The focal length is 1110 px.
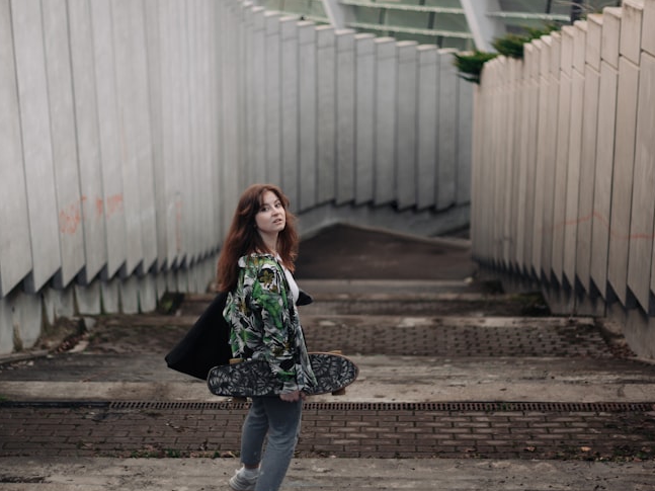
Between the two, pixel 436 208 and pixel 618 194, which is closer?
pixel 618 194

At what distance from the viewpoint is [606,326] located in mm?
10119

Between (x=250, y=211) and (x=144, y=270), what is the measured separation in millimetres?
8433

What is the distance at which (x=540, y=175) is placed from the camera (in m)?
13.9

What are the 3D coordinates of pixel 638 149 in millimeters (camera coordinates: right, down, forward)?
(2406, -746, 8707)

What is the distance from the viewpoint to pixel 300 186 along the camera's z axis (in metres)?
25.8

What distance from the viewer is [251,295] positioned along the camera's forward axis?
15.0 ft

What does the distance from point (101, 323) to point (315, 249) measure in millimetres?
14972

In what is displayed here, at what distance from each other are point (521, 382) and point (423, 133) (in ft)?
67.8

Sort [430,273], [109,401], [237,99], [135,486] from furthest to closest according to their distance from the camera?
[430,273] → [237,99] → [109,401] → [135,486]

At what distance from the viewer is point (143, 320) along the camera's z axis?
1122 centimetres

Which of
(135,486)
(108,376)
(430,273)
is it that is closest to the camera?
(135,486)

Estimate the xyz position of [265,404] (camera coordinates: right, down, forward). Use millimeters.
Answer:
(-265, 681, 4746)

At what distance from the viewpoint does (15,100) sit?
27.1 feet

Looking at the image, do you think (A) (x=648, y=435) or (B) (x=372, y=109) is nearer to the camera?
(A) (x=648, y=435)

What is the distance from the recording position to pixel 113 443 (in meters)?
5.87

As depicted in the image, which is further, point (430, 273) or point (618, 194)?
point (430, 273)

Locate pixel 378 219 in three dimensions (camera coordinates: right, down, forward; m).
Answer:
(1.29, -0.67, 28.37)

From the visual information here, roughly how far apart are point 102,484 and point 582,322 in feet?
20.8

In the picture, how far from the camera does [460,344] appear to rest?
988 cm

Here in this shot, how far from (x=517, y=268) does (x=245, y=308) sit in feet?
40.7

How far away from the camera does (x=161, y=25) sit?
12.8m

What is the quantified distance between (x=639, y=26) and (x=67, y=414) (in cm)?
545
